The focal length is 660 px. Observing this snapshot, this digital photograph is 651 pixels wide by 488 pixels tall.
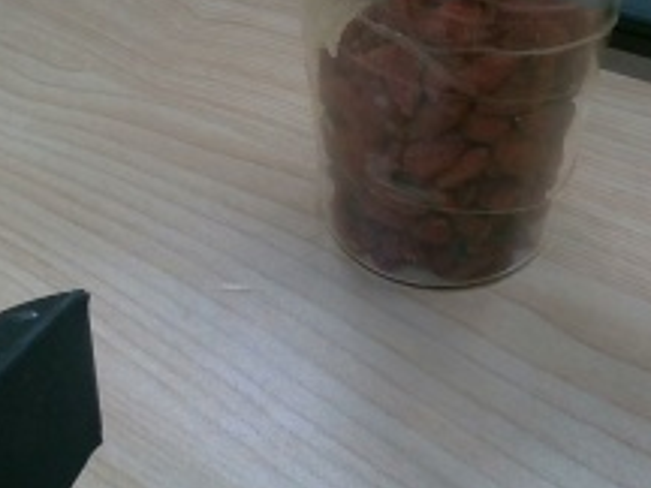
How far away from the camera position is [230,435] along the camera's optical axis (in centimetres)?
14.6

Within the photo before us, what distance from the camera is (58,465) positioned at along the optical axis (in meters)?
0.078

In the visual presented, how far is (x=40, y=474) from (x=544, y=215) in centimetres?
12.8

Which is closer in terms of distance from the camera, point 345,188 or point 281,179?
point 345,188

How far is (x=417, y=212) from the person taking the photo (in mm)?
147

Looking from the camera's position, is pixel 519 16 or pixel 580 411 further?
pixel 580 411

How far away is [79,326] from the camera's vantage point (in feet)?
0.273

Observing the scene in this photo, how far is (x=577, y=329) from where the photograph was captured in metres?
0.156

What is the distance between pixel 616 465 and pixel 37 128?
20.1cm

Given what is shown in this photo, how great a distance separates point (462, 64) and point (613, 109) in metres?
0.109

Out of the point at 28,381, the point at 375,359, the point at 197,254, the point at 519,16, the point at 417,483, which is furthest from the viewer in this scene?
the point at 197,254

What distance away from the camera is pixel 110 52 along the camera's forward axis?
250 mm

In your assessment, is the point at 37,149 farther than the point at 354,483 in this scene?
Yes

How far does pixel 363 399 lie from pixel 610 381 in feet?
0.185

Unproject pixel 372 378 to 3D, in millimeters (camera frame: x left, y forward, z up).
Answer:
(-11, 152, -32)

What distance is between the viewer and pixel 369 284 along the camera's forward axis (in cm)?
17.0

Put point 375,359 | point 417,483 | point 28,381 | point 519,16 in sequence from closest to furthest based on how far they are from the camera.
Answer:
point 28,381 → point 519,16 → point 417,483 → point 375,359

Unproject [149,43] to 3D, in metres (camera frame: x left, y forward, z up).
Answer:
(0.066, 0.252, 0.076)

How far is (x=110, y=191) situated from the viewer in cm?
20.1

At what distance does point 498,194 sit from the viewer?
0.143 metres

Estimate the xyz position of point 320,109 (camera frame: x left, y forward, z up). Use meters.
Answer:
(0.001, 0.150, 0.030)

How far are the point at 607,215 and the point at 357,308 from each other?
0.074 metres
